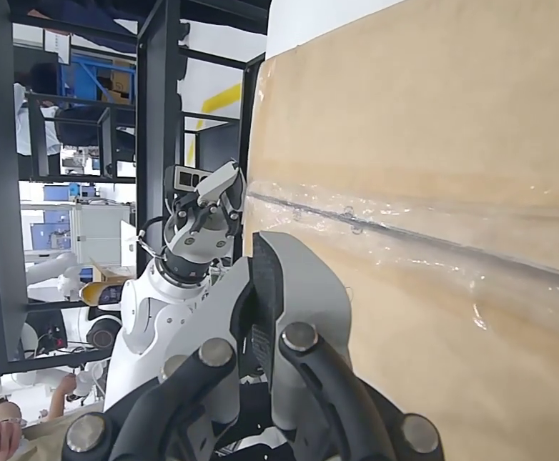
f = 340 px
How much farther the surface at 155,186 is than the surface at 302,424 from the camera: 30.0 inches.
The surface at 280,257 lies at a distance from the surface at 542,71 of about 4.6 inches.
The direct distance between the surface at 201,386 and the surface at 302,424 works out to 1.1 inches.
The depth of the surface at 201,386 is 3.0 inches.
